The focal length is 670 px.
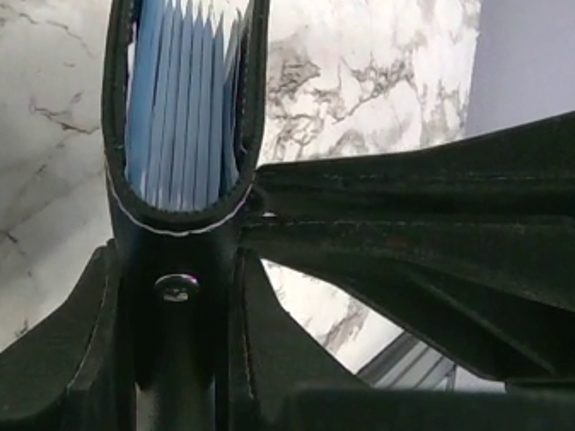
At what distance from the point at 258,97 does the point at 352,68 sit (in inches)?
11.00

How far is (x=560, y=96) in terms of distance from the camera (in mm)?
596

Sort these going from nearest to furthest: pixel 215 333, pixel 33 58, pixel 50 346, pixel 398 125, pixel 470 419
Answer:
pixel 470 419 → pixel 50 346 → pixel 215 333 → pixel 33 58 → pixel 398 125

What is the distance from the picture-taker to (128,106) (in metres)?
0.105

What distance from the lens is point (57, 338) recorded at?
0.089m

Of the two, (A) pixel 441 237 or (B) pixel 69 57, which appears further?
(B) pixel 69 57

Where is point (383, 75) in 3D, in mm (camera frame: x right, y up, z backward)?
(58, 87, -421)

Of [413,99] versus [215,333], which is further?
[413,99]

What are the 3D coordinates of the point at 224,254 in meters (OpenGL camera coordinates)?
(-0.010, -0.006, -0.103)

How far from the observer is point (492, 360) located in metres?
0.175

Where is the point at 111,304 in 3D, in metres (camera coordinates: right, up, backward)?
(-0.028, -0.014, -0.104)

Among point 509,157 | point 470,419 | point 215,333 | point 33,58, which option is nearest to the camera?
point 470,419

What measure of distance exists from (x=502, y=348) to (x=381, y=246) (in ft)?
0.170

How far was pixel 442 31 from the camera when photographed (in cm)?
50.8

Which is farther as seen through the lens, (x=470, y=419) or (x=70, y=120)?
(x=70, y=120)

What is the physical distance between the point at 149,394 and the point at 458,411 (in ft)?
0.362

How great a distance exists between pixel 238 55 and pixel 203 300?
4.5 cm

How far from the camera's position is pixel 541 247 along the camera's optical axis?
5.16 inches

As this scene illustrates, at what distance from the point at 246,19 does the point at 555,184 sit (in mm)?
69

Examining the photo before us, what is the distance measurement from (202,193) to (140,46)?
0.032 m

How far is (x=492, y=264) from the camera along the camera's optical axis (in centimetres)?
13.3

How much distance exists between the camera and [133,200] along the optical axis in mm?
91

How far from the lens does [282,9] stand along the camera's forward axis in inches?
11.91
